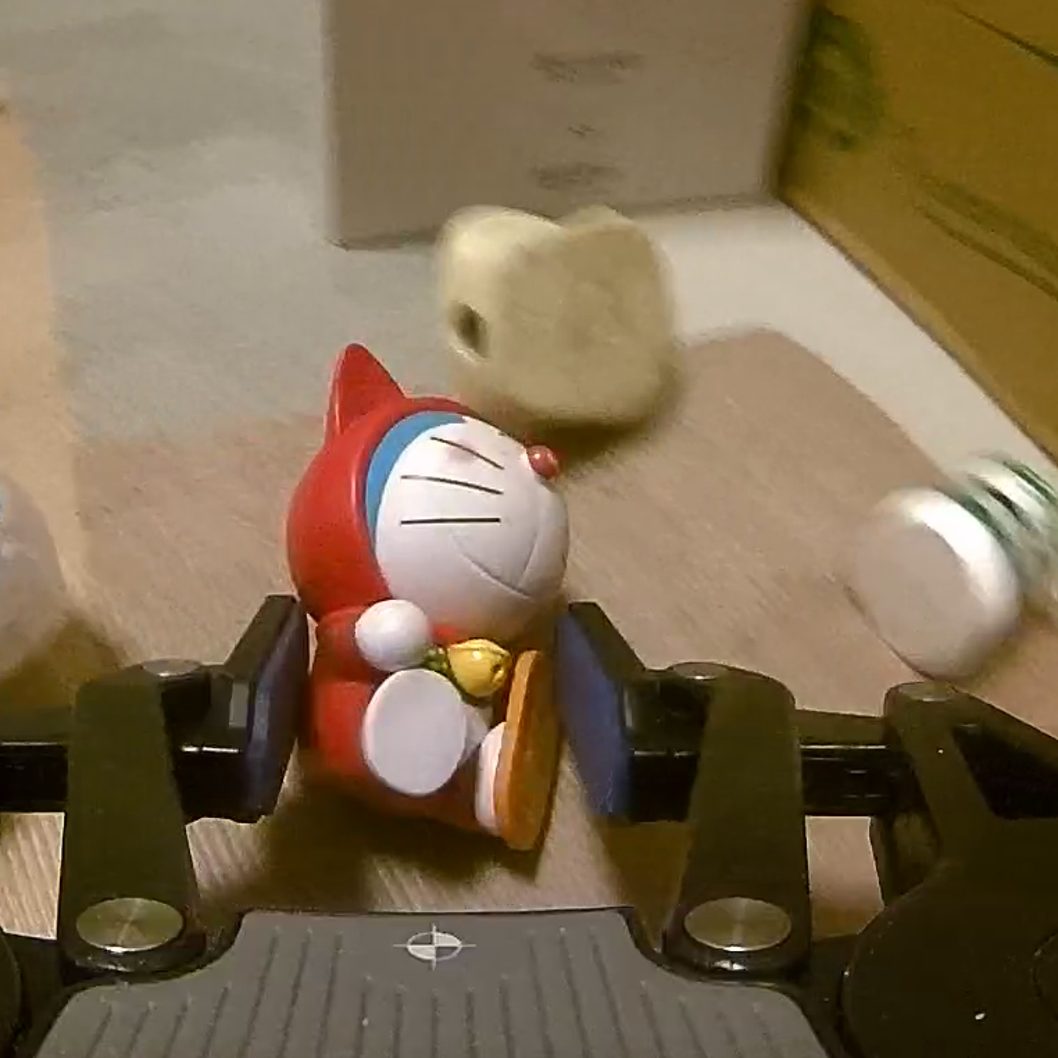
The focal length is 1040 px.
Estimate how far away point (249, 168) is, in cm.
30.3
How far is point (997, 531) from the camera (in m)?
0.162
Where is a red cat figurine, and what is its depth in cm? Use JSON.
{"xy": [422, 521], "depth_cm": 12.8}
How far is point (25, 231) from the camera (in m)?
0.278
